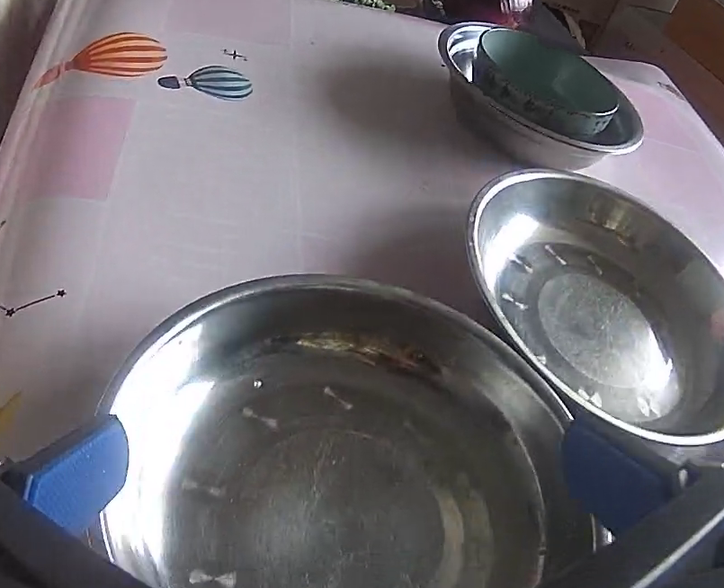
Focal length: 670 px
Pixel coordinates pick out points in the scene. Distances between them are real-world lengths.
Say how far point <47, 10> is from point <270, 378>.
Answer: 646 millimetres.
Relative to the camera, is point <678, 123> nearer than point <464, 26>? True or false?
Answer: False.
Is distance camera to point <391, 147> smaller than 200 millimetres? True or false?
Answer: False.
